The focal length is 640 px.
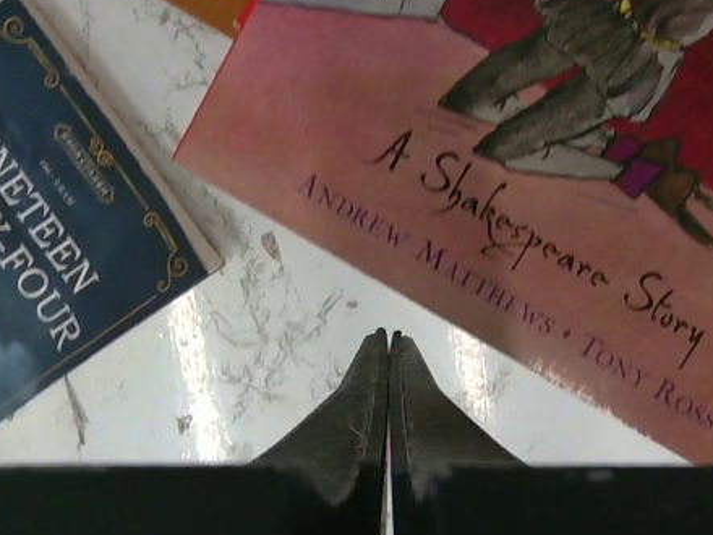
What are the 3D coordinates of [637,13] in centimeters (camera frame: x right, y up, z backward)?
(4.8, 4.4, -10.5)

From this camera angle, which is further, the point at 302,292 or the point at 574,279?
the point at 302,292

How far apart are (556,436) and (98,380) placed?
0.755 ft

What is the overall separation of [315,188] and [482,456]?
5.6 centimetres

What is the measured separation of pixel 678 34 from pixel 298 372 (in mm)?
243

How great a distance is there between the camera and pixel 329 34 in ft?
0.36

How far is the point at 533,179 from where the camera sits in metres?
0.11

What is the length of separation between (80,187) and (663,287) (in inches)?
9.75

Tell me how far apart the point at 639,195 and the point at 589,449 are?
0.24 meters

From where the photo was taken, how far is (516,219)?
110 millimetres

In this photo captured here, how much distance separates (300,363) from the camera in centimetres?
31.3

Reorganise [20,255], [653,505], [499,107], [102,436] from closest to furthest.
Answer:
[653,505], [499,107], [20,255], [102,436]

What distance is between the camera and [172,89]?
292 mm

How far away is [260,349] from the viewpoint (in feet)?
1.03

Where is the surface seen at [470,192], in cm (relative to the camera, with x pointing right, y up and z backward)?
(2.0, 1.3, -11.1)

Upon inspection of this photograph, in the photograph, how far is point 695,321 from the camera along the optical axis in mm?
108

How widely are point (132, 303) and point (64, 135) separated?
7.8 cm

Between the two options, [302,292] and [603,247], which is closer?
[603,247]

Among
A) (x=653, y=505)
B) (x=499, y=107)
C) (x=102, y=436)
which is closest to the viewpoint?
(x=653, y=505)

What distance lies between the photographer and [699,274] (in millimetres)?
108

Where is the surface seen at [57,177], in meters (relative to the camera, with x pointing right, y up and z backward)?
(-0.129, 0.039, -0.281)

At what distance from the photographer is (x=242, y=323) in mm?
311

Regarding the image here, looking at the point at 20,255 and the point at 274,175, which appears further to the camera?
the point at 20,255
